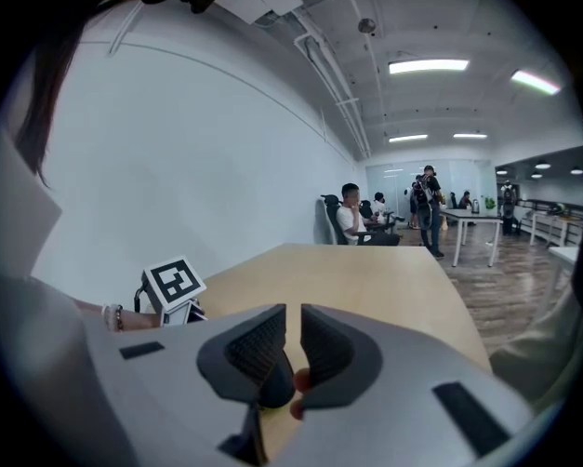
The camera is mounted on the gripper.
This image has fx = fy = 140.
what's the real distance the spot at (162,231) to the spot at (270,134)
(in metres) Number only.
1.074
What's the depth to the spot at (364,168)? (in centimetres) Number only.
442.2
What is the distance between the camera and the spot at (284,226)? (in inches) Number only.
47.1
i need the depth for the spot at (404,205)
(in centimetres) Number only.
382.2
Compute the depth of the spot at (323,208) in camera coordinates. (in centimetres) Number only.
185.0
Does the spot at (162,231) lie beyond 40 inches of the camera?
No
